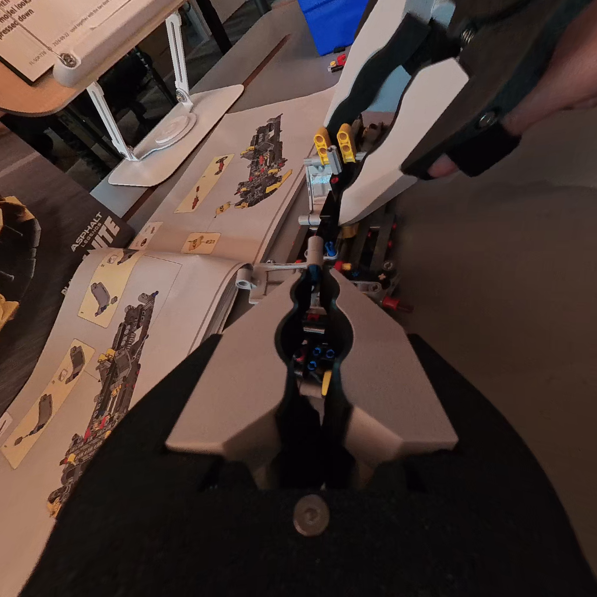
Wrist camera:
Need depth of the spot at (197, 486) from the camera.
The depth is 57 mm.
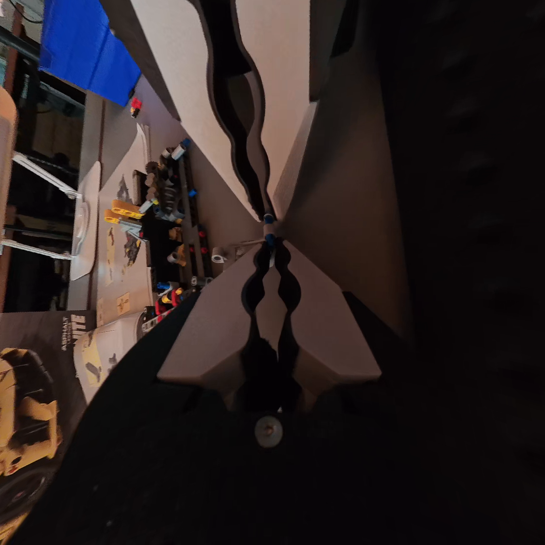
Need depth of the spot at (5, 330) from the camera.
The depth is 298 mm.
